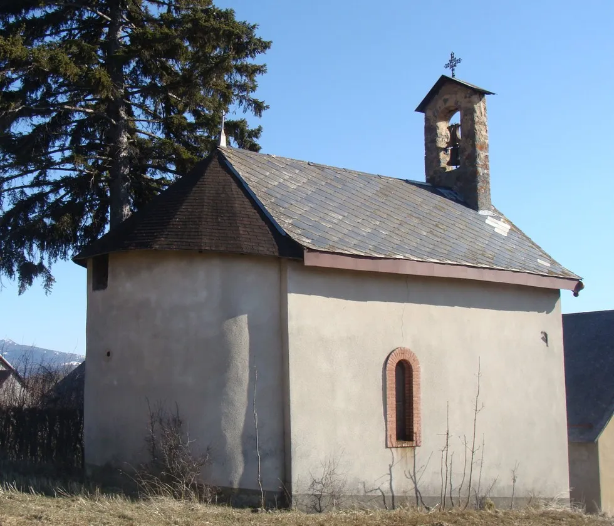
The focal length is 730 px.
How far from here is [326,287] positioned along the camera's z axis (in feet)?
39.1

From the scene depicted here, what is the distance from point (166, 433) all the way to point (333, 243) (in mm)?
4039

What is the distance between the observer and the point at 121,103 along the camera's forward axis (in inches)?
701

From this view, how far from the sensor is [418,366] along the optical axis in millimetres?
12859

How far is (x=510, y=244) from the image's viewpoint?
15930 mm

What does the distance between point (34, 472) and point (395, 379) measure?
6.74 meters

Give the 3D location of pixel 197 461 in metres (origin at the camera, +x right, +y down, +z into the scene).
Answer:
(-1.69, 3.04, 11.16)

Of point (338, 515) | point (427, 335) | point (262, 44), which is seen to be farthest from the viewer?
point (262, 44)

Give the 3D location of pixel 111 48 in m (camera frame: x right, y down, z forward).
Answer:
(-4.78, -5.24, 17.78)

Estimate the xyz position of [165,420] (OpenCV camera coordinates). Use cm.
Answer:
(-225, 249, 1152)

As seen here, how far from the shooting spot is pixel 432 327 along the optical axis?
13.2m

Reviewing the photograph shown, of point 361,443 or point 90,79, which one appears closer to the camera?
point 361,443

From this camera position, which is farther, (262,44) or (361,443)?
(262,44)

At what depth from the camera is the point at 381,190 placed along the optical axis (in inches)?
626

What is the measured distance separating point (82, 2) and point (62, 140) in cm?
335

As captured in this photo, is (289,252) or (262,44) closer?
(289,252)

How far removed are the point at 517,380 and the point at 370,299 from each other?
401 centimetres

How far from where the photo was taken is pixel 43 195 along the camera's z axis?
1684 centimetres

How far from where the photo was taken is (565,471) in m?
14.9

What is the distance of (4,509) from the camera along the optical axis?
31.8 feet

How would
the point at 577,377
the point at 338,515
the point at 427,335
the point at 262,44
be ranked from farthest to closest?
1. the point at 577,377
2. the point at 262,44
3. the point at 427,335
4. the point at 338,515

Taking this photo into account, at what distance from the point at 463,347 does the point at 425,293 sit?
4.45 feet

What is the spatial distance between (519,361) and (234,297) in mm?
6299
